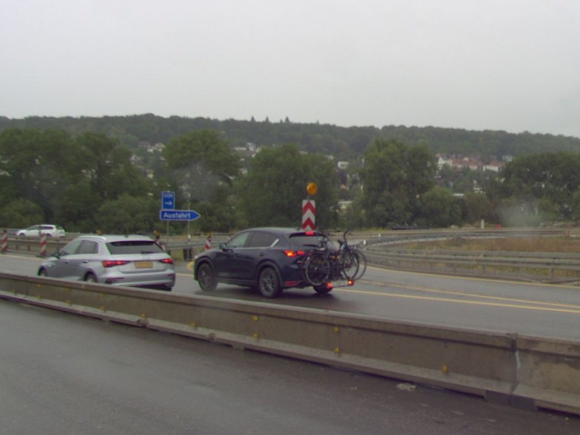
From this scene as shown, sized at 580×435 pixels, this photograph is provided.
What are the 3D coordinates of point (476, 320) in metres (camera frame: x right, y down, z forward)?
(3.22, 1.74, 10.32)

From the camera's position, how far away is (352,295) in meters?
15.3

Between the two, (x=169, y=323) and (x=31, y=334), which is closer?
(x=169, y=323)

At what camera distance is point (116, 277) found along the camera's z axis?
13.2 metres

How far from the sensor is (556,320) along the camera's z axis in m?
9.90

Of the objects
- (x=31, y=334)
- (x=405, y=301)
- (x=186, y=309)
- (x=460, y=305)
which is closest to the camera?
(x=186, y=309)

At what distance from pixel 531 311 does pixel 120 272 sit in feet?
27.1

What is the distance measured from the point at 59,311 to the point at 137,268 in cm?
159

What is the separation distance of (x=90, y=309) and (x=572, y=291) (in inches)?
460

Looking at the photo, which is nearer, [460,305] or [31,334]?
[31,334]

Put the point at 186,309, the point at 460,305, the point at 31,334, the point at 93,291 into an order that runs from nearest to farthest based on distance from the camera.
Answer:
the point at 186,309, the point at 31,334, the point at 93,291, the point at 460,305

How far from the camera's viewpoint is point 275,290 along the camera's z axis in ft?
47.5

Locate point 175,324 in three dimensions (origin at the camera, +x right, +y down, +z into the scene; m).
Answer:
(-1.61, 1.52, 9.40)

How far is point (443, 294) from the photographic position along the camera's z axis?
586 inches

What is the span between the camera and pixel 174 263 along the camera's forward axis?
45.0ft

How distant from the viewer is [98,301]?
11698 mm

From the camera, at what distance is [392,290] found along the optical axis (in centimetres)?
1617

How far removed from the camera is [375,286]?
1350 centimetres

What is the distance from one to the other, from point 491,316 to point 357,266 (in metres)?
3.57

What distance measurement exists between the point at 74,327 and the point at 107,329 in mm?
501

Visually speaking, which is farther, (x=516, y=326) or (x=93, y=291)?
(x=93, y=291)

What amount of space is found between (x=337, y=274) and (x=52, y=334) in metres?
5.58

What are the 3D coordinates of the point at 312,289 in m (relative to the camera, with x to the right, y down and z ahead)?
(0.52, 1.53, 13.60)
